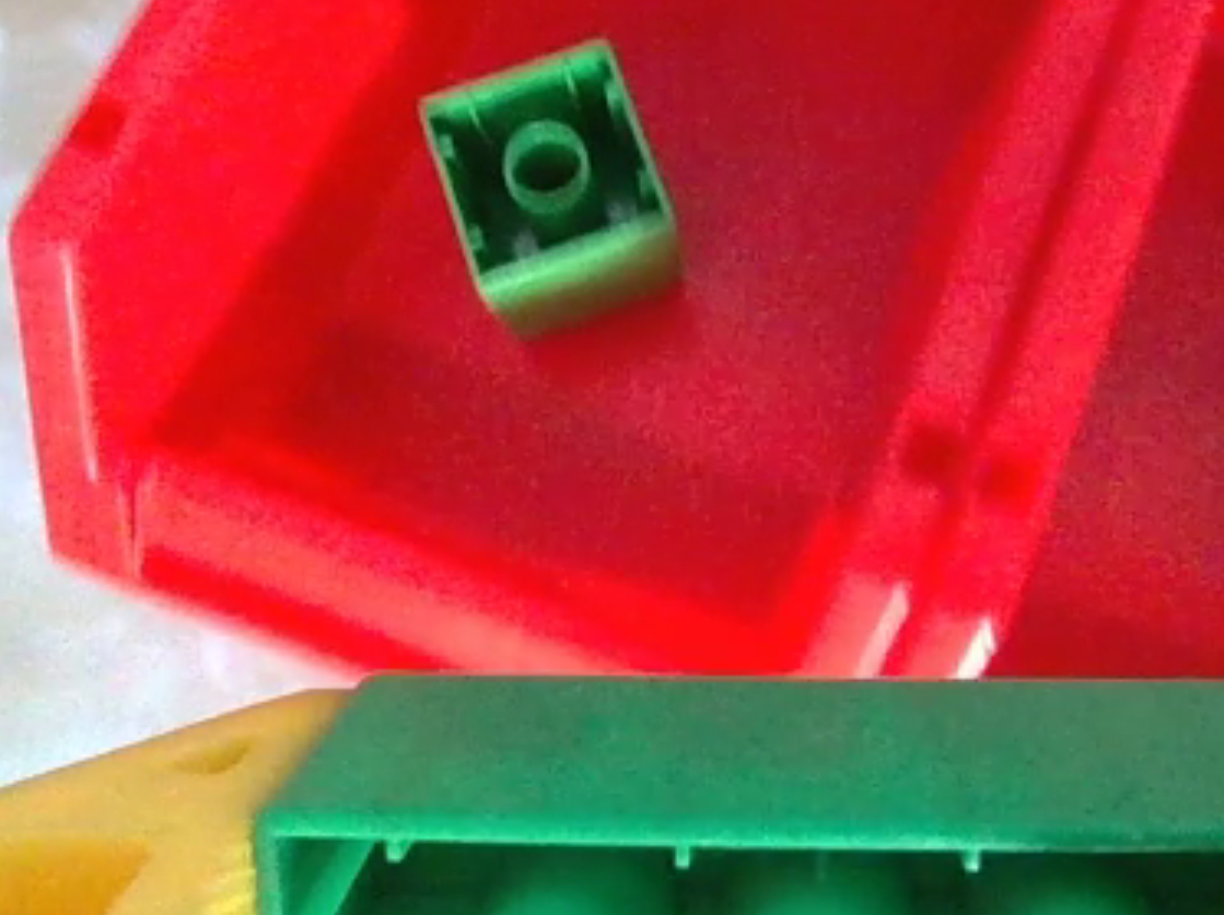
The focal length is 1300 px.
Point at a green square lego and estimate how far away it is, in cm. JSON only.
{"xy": [552, 178], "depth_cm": 21.0}
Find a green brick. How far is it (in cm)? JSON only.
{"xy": [506, 860], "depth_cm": 7.8}
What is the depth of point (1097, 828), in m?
0.071
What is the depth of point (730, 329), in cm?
23.7
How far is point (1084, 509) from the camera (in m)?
0.229
